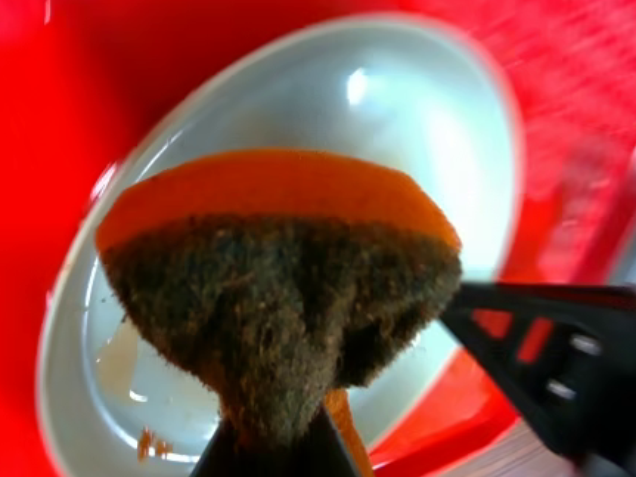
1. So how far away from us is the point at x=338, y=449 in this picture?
6.9 cm
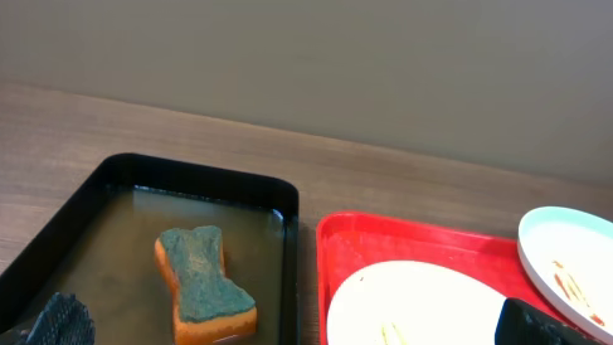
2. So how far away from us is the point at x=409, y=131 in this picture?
64.0 cm
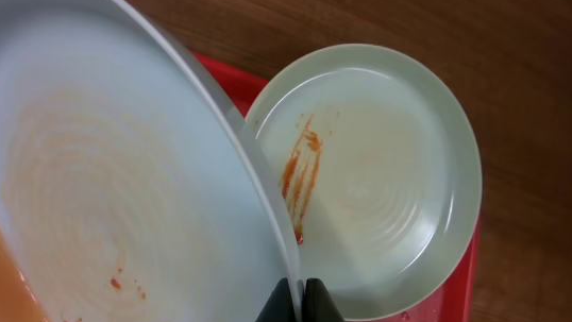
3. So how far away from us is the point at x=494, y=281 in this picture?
28.5 cm
